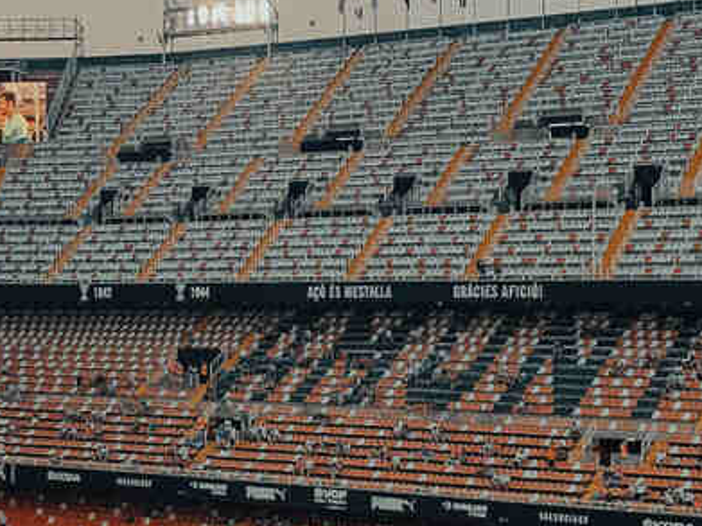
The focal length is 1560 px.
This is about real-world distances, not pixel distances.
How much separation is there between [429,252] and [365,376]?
8.03 metres

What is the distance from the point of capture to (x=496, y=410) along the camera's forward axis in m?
68.5

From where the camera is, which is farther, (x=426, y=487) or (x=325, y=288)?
(x=325, y=288)

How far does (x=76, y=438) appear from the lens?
7559cm

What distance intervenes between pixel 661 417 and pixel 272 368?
2059 centimetres

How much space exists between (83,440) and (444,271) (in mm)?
19377

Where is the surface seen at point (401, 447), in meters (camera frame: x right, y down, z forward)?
(2.18, 8.04, 67.99)

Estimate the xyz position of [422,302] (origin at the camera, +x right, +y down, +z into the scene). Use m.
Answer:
(3.42, 1.88, 74.56)

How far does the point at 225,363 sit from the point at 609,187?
2111 cm

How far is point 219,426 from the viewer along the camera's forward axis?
242ft

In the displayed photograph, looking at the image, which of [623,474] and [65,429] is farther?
[65,429]

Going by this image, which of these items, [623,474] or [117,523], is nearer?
[623,474]

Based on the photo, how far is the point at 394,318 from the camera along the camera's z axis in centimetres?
7753

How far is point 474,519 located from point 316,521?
9012 millimetres

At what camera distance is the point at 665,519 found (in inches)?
2286

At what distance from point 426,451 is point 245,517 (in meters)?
9.40

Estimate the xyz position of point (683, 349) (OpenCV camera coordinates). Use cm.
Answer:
(1445, 375, 6835)

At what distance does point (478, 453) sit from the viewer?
66.1 metres

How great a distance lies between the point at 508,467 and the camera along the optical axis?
212ft

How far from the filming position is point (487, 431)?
67208 millimetres

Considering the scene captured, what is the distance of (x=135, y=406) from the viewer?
253 ft
